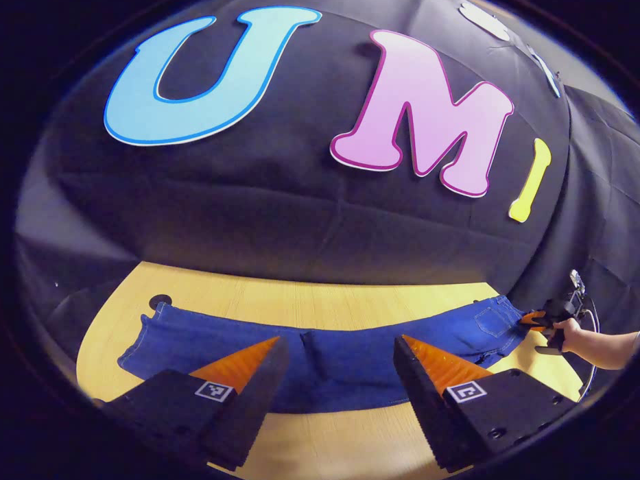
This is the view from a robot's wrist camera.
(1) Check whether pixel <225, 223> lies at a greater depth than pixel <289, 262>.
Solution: Nope.
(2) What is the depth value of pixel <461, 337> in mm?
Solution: Approx. 393 mm.
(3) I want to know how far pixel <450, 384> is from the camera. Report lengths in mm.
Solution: Approx. 69 mm.
